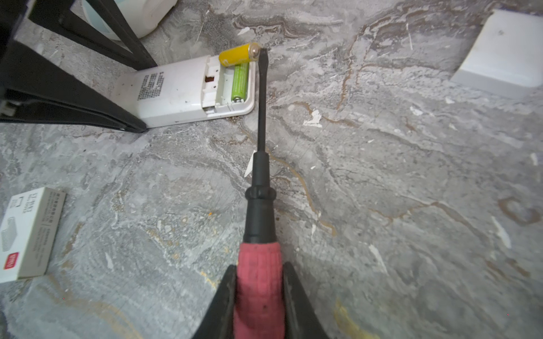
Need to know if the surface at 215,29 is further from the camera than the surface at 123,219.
yes
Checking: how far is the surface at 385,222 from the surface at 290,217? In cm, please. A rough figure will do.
5
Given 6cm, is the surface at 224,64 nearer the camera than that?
no
